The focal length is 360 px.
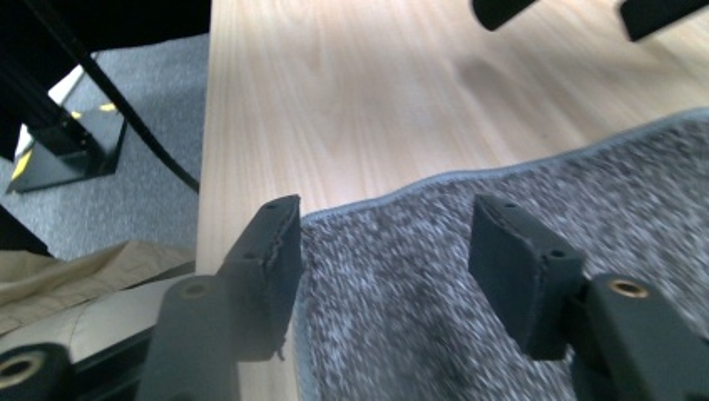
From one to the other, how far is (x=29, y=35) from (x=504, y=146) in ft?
4.750

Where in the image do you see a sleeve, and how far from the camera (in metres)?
(74, 276), 0.270 metres

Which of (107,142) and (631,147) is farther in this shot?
(107,142)

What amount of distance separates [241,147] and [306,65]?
0.074 metres

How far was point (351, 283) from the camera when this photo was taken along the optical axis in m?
0.148

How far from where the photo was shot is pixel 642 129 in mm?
166

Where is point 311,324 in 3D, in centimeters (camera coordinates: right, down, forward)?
(-1.6, 4.8, 14.0)

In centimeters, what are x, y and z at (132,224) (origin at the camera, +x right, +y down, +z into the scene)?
(-62.4, 7.0, 102.1)

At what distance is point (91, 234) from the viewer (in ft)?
3.342

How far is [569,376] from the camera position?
0.119 m

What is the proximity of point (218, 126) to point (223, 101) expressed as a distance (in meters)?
0.022

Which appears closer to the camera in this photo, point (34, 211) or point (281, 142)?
point (281, 142)

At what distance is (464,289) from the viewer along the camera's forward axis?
0.140 metres

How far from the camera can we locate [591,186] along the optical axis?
0.159m

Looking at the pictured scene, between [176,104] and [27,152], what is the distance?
1.661ft

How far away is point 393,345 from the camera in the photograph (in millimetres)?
132

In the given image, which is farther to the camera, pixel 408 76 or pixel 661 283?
pixel 408 76

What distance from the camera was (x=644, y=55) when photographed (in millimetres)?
204
